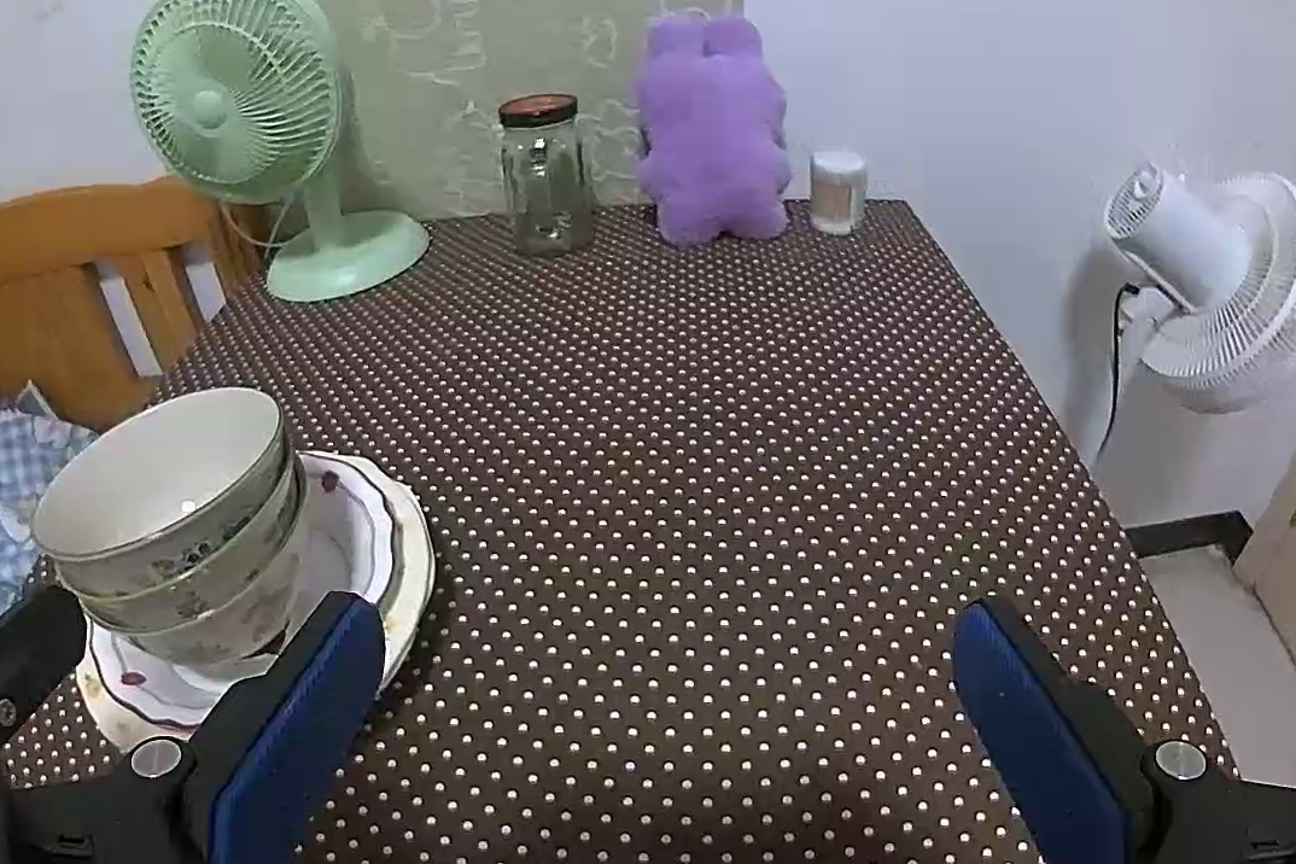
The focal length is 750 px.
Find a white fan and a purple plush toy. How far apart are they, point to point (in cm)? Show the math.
White fan: pixel (1244, 257), depth ≈ 60.5 cm
Purple plush toy: pixel (714, 169), depth ≈ 64.0 cm
Gap in the image plane ≈ 57.2 cm
Depth gap = 64.0 - 60.5 = 3.5 cm
Distance = √(gap in the image plane² + depth gap²) = √(57.2² + 3.5²) = 57.3 cm
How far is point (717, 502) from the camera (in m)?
0.399
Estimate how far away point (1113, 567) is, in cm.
33.7
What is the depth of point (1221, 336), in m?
0.614
